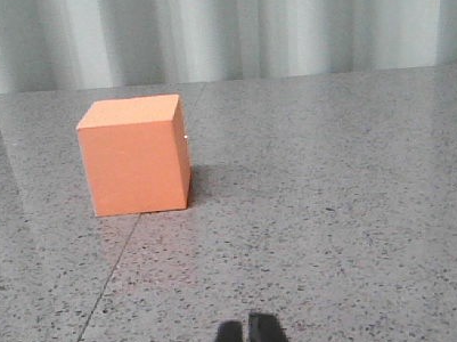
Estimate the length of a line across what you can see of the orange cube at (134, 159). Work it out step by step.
Actual size: about 8.2 cm
Edge pixels: (129, 98), (140, 214)
Size in pixels = sqrt((140 - 129)^2 + (214 - 98)^2) = 117 px
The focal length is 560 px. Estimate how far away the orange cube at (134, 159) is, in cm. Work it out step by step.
Depth = focal length * actual size / size in pixels = 560 * 8.2 / 117 = 39.2 cm
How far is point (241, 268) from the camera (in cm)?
30.1
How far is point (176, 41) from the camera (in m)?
0.688
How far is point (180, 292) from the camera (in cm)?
28.6
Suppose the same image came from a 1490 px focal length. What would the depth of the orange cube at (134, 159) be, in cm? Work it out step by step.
Depth = focal length * actual size / size in pixels = 1490 * 8.2 / 117 = 104.4 cm
